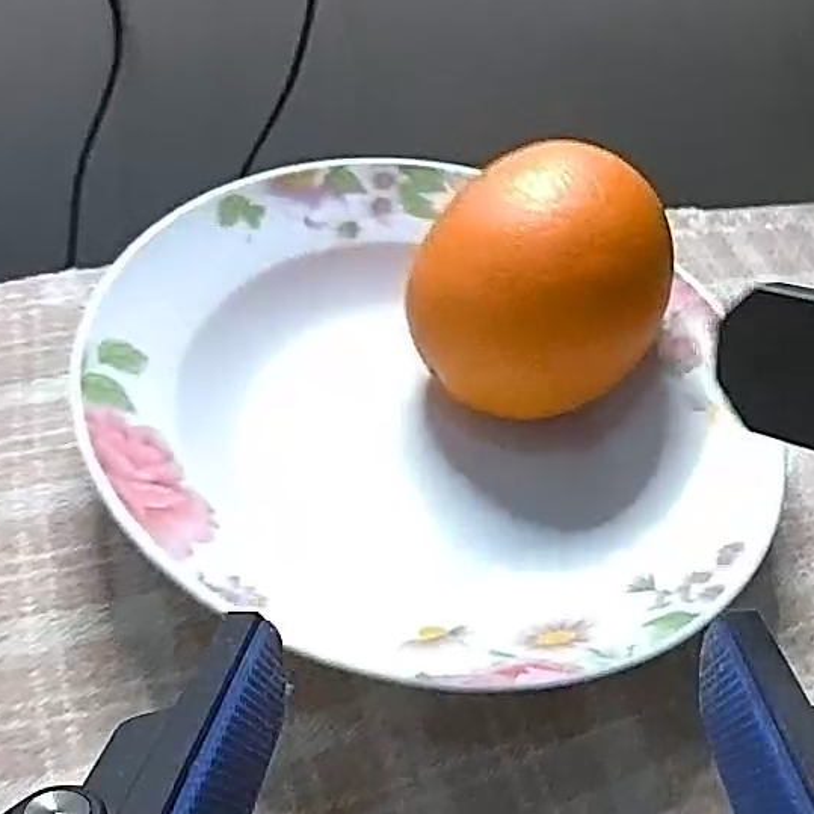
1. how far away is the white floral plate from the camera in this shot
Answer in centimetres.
23
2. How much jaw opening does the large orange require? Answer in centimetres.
8
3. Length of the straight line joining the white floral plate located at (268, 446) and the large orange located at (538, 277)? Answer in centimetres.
8
